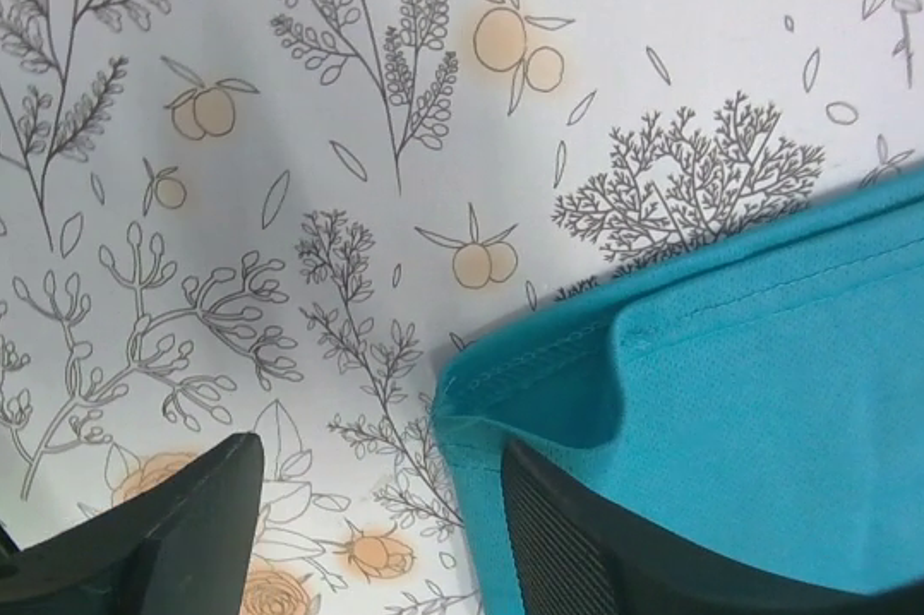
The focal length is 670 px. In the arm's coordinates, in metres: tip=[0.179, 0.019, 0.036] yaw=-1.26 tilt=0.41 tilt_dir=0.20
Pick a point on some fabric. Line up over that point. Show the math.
Fabric: at (175, 203)
Spot straight below the gripper: (371, 396)
Gap right in the image: about -0.044 m
Gap up in the image: about 0.050 m
Image right, in the arm's axes = (cos(yaw), sin(yaw)) = (cos(-1.26), sin(-1.26)) = (0.306, -0.952)
Image up, in the arm's axes = (-sin(yaw), cos(yaw)) = (0.952, 0.306)
Move = gap right * image right + gap up * image up = -0.044 * (0.306, -0.952) + 0.050 * (0.952, 0.306) = (0.034, 0.057) m
Target = tip + move = (0.179, 0.019) + (0.034, 0.057) = (0.213, 0.076) m
Length of the move = sqrt(0.034^2 + 0.057^2) = 0.066 m
Lined up before moving (within 0.02 m)? 0.066 >= 0.02, so no
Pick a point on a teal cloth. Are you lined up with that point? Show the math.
Teal cloth: at (743, 391)
Spot straight below the gripper: (371, 396)
Gap right in the image: about 0.094 m
Gap up in the image: about 0.002 m
Image right, in the arm's axes = (cos(yaw), sin(yaw)) = (cos(-1.26), sin(-1.26)) = (0.306, -0.952)
Image up, in the arm's axes = (-sin(yaw), cos(yaw)) = (0.952, 0.306)
Move = gap right * image right + gap up * image up = 0.094 * (0.306, -0.952) + 0.002 * (0.952, 0.306) = (0.031, -0.089) m
Target = tip + move = (0.179, 0.019) + (0.031, -0.089) = (0.210, -0.070) m
Length of the move = sqrt(0.031^2 + (-0.089)^2) = 0.094 m
Lined up (within 0.02 m)? 0.094 >= 0.02, so no
